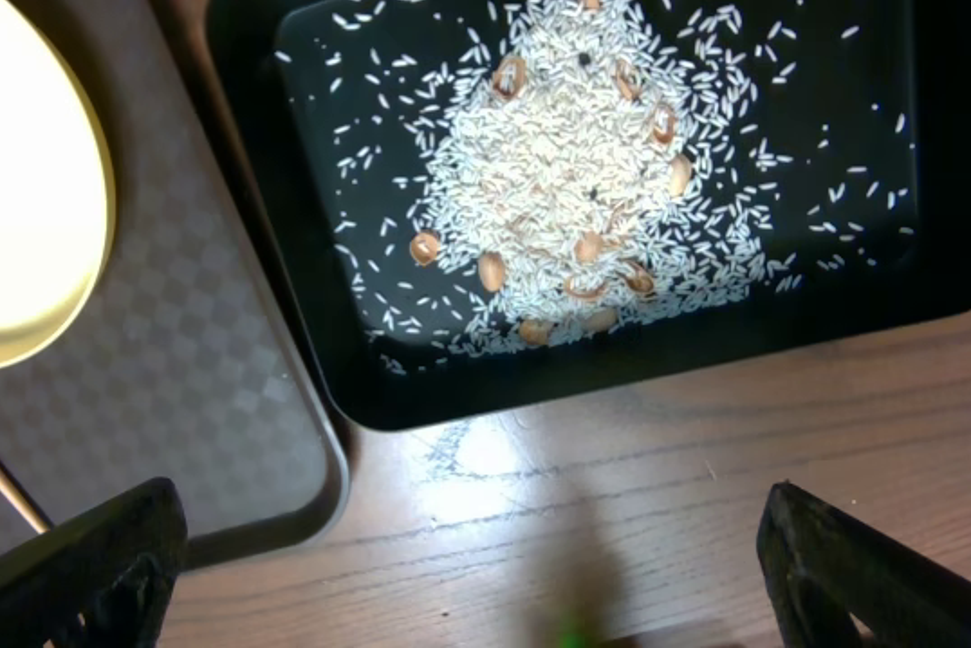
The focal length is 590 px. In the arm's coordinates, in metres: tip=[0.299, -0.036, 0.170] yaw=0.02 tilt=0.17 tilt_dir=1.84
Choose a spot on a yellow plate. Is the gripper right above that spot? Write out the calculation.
Yellow plate: at (2, 163)
Where the gripper would land: (483, 294)
Offset right in the image ≈ -0.220 m
Offset up in the image ≈ 0.058 m
Image right, in the arm's axes = (cos(yaw), sin(yaw)) = (cos(0.02), sin(0.02)) = (1.000, 0.020)
Image up, in the arm's axes = (-sin(yaw), cos(yaw)) = (-0.020, 1.000)
Move = offset right × image right + offset up × image up = -0.220 × (1.000, 0.020) + 0.058 × (-0.020, 1.000) = (-0.221, 0.054) m
New position = tip + move = (0.299, -0.036) + (-0.221, 0.054) = (0.078, 0.018) m
Distance to move = √((-0.221)² + 0.054²) = 0.228 m
Lined up (within 0.02 m)? 0.228 ≥ 0.02, so no
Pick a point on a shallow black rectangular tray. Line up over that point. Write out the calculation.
Shallow black rectangular tray: at (961, 55)
Where the gripper would land: (483, 294)
Offset right in the image ≈ 0.176 m
Offset up in the image ≈ 0.097 m
Image right, in the arm's axes = (cos(yaw), sin(yaw)) = (cos(0.02), sin(0.02)) = (1.000, 0.020)
Image up, in the arm's axes = (-sin(yaw), cos(yaw)) = (-0.020, 1.000)
Move = offset right × image right + offset up × image up = 0.176 × (1.000, 0.020) + 0.097 × (-0.020, 1.000) = (0.174, 0.101) m
New position = tip + move = (0.299, -0.036) + (0.174, 0.101) = (0.473, 0.065) m
Distance to move = √(0.174² + 0.101²) = 0.201 m
Lined up before the move (within 0.02 m)? 0.201 ≥ 0.02, so no
